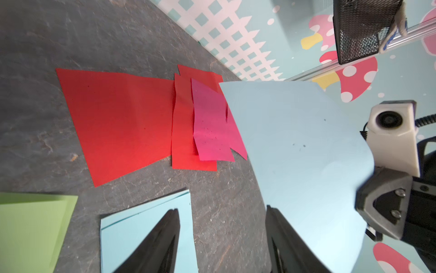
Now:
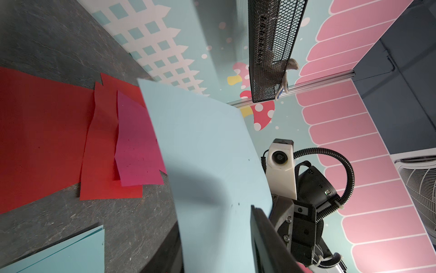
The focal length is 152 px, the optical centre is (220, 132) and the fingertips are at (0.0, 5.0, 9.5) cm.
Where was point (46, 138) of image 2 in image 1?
[147, 122]
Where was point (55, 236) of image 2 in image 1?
[160, 192]
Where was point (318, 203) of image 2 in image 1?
out of view
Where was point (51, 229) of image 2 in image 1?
[157, 187]
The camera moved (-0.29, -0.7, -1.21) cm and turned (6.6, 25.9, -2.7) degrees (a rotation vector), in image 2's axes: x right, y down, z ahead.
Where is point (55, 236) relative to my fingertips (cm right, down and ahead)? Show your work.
Match in image 1: (160, 192)
Lens distortion: small, but non-square pixels can throw off triangulation
Depth by eye: about 19.4 cm
Right of the camera: about -21.1 cm
Down from the camera: about 12.4 cm
From the fingertips = (right, down, depth) - fingertips = (-21.1, 12.4, 19.4) - (0.0, 5.0, 9.5) = (-21.1, 7.4, 9.9) cm
Between the fingers? no
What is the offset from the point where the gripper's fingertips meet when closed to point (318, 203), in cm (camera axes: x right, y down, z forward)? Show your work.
Match in image 1: out of view, so can't triangulate
Depth by eye: about 26.6 cm
Right of the camera: about 17.2 cm
Down from the camera: about 11.5 cm
From the fingertips = (right, down, depth) - fingertips = (17.2, 11.5, 26.6) - (0.0, 5.0, 9.5) = (17.2, 6.5, 17.1) cm
Between the fingers? no
